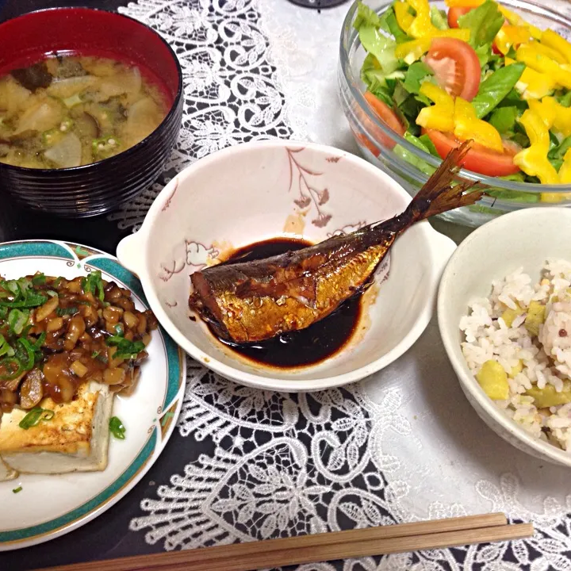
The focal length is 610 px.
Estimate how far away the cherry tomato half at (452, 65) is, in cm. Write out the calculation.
Edge pixels: (452, 37), (452, 95)
Physical span ≈ 3.3 cm
Span in pixels = 95 − 37 = 58 px
Distance from the camera = focal length × physical span ÷ span in pixels = 610 × 3.3 ÷ 58 = 34.7 cm
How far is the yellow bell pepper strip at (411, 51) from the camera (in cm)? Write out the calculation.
Edge pixels: (395, 52), (431, 41)
Physical span ≈ 2.2 cm
Span in pixels = √((431 − 395)² + (52 − 41)²) = 38 px
Distance from the camera = focal length × physical span ÷ span in pixels = 610 × 2.2 ÷ 38 = 35.3 cm
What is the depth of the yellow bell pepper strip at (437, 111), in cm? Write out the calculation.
Edge pixels: (435, 84), (435, 130)
Physical span ≈ 2.4 cm
Span in pixels = 130 − 84 = 46 px
Distance from the camera = focal length × physical span ÷ span in pixels = 610 × 2.4 ÷ 46 = 31.8 cm
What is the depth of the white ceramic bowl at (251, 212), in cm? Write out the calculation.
Edge pixels: (116, 246), (456, 246)
Physical span ≈ 17.3 cm
Span in pixels = 456 − 116 = 340 px
Distance from the camera = focal length × physical span ÷ span in pixels = 610 × 17.3 ÷ 340 = 31.0 cm
